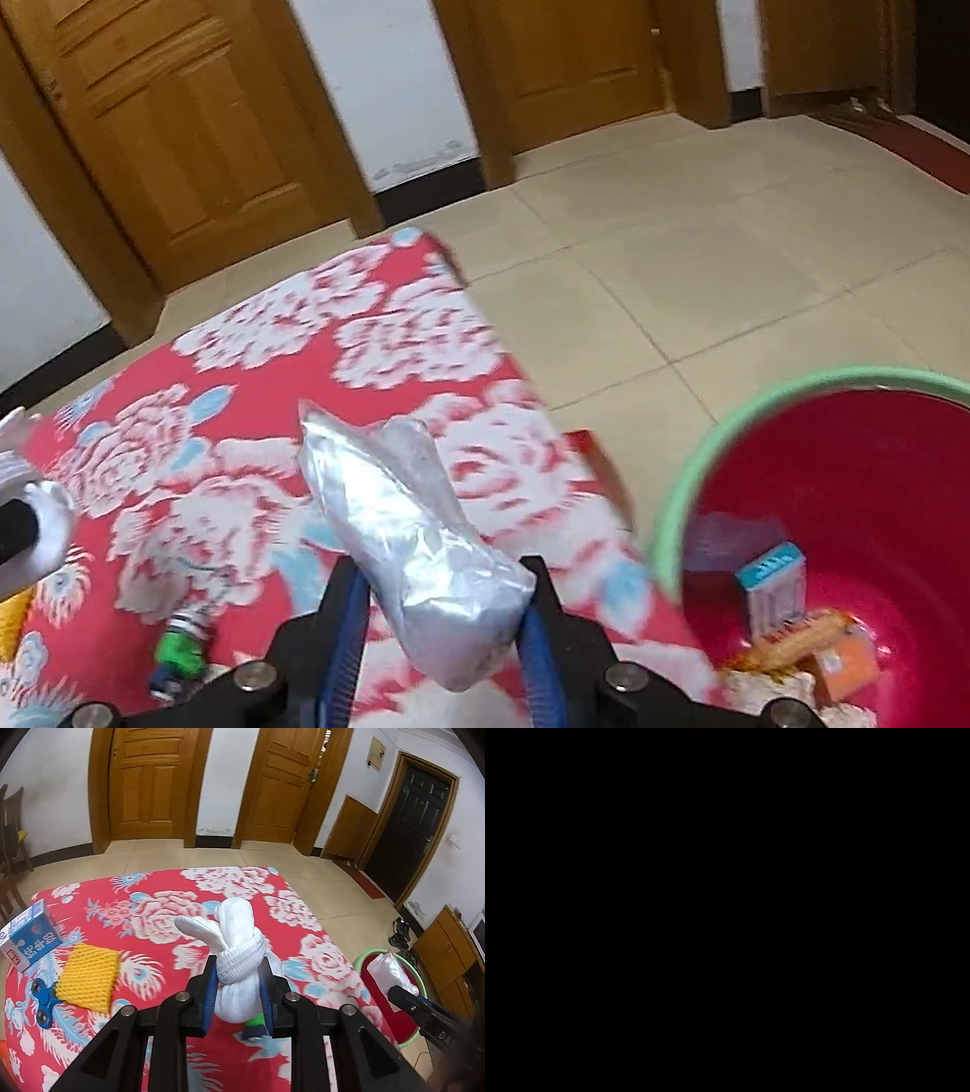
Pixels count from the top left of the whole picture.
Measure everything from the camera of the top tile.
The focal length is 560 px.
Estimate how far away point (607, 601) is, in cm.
18.7
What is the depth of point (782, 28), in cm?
132.6
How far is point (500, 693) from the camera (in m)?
0.177
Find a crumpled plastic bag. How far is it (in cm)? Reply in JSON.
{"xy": [426, 555], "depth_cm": 10.7}
